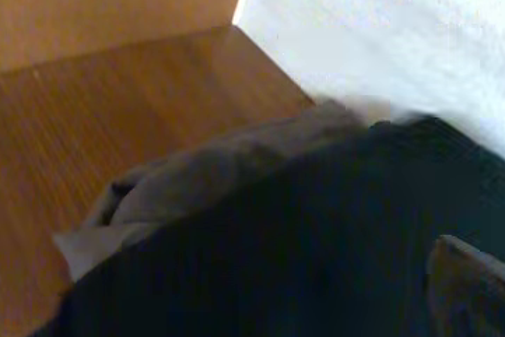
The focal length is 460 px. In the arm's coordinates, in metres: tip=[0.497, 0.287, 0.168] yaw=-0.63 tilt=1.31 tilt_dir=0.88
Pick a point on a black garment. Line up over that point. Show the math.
Black garment: at (281, 273)
Spot straight below the gripper: below the image
Gap right in the image ≈ 0.058 m
Gap up in the image ≈ 0.057 m
Image right, in the arm's axes = (cos(yaw), sin(yaw)) = (cos(-0.63), sin(-0.63)) = (0.808, -0.589)
Image up, in the arm's axes = (-sin(yaw), cos(yaw)) = (0.589, 0.808)
Move = gap right × image right + gap up × image up = 0.058 × (0.808, -0.589) + 0.057 × (0.589, 0.808) = (0.080, 0.012) m
Target = tip + move = (0.497, 0.287) + (0.080, 0.012) = (0.577, 0.299) m
Length of the move = √(0.080² + 0.012²) = 0.081 m
Lined up to begin with (within 0.02 m)? 0.081 ≥ 0.02, so no
